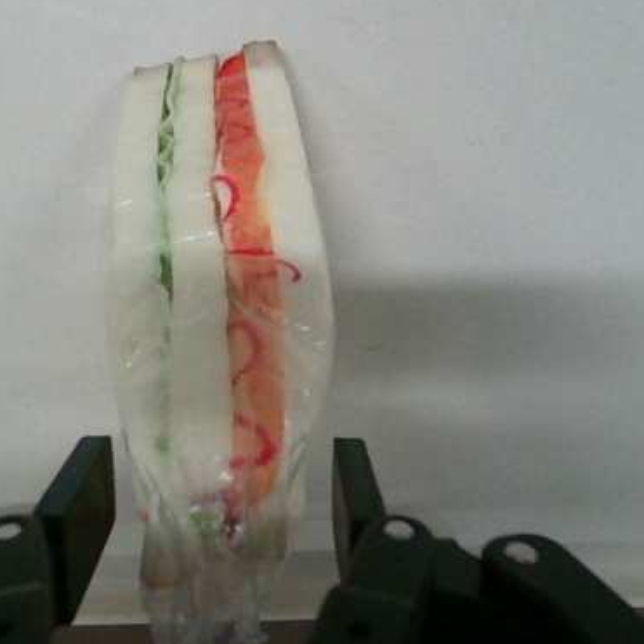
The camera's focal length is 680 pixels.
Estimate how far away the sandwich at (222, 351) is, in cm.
15.7
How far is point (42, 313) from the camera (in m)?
0.223
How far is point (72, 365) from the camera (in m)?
0.225
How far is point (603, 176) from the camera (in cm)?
22.0
